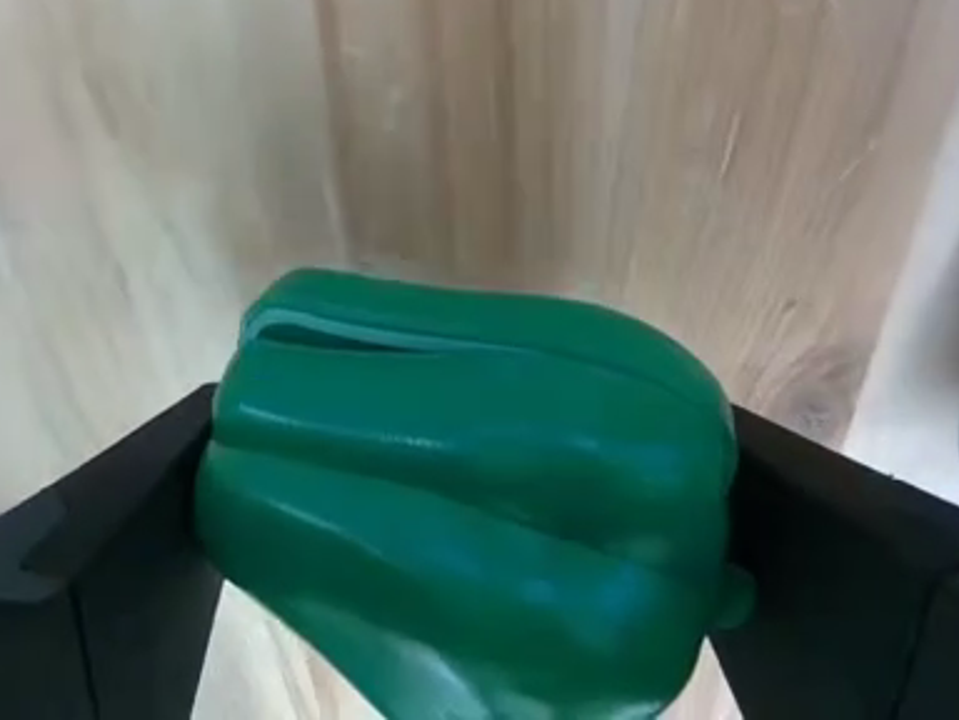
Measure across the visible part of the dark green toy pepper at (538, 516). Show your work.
Physical size ≈ 5.1 cm
Edges: (199, 475), (727, 539)
Size in pixels = √((727 - 199)² + (539 - 475)²) = 532 px
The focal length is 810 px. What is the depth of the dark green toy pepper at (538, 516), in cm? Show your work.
Distance = focal length · physical size / size in pixels = 810 · 5.1 / 532 = 7.8 cm
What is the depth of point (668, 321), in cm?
11.8
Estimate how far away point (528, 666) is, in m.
0.071
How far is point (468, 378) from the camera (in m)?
0.077
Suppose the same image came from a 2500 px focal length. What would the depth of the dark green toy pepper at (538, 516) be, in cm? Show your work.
Distance = focal length · physical size / size in pixels = 2500 · 5.1 / 532 = 24.0 cm
